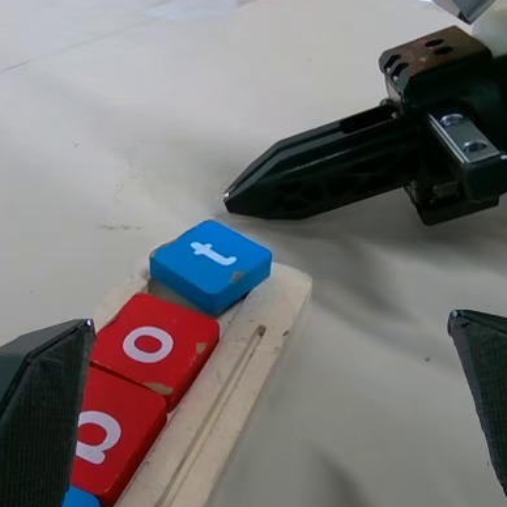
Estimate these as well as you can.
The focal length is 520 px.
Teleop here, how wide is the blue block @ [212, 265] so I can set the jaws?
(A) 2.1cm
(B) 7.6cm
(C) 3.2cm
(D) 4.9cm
C

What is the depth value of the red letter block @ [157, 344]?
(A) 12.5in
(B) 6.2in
B

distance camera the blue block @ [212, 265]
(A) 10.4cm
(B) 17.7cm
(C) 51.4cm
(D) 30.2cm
B

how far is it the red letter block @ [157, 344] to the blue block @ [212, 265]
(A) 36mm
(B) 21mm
A

